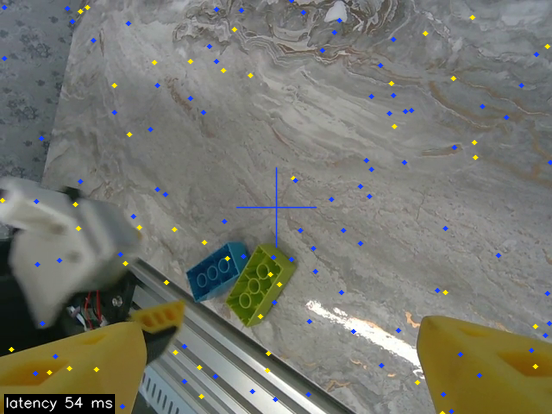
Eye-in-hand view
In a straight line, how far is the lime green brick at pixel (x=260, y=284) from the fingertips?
Approximately 186 mm.
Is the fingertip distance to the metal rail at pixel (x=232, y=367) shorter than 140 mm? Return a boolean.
false
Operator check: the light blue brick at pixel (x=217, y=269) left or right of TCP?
Pretty sure it's left.
